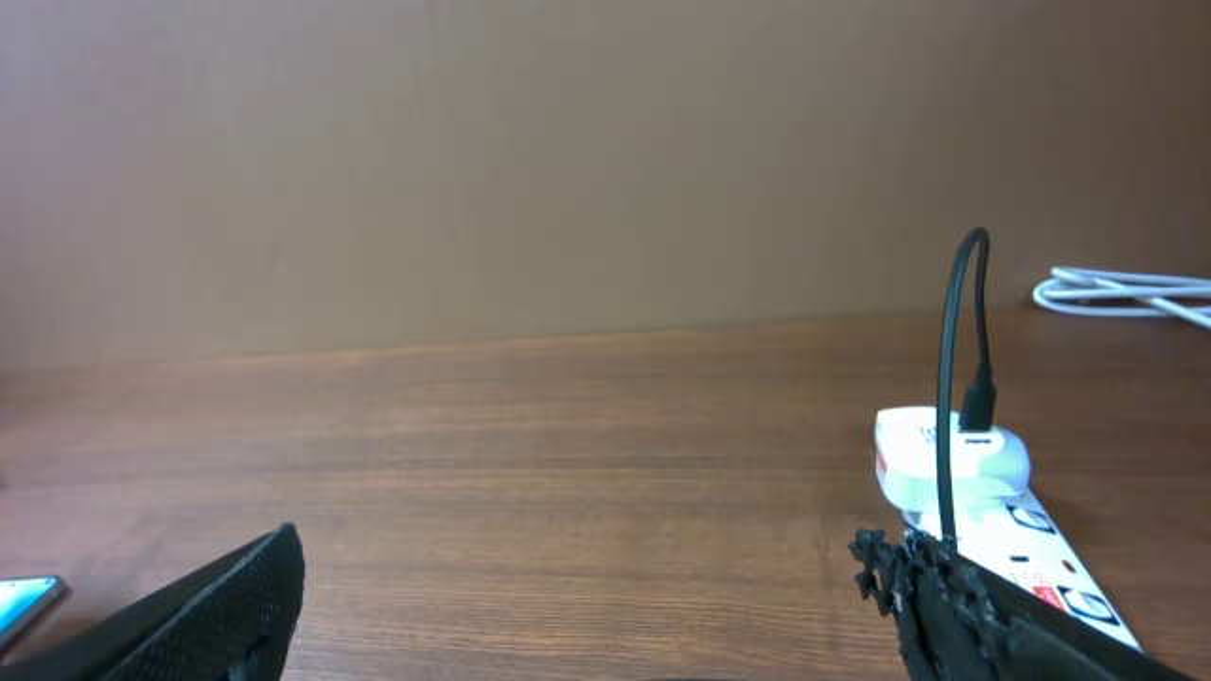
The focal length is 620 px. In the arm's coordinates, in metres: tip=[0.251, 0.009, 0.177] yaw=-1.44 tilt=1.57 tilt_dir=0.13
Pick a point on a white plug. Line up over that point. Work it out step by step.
White plug: at (990, 460)
Going straight down, the gripper lands: below the image
Error right in the image ≈ 0.182 m
Error up in the image ≈ 0.186 m
Image right, in the arm's axes = (cos(yaw), sin(yaw)) = (cos(-1.44), sin(-1.44)) = (0.130, -0.991)
Image up, in the arm's axes = (-sin(yaw), cos(yaw)) = (0.991, 0.130)
Move = error right × image right + error up × image up = 0.182 × (0.130, -0.991) + 0.186 × (0.991, 0.130) = (0.208, -0.156) m
Target = tip + move = (0.251, 0.009) + (0.208, -0.156) = (0.459, -0.147) m
Length of the move = √(0.208² + (-0.156)²) = 0.260 m
Lined up already (within 0.02 m)? 0.260 ≥ 0.02, so no
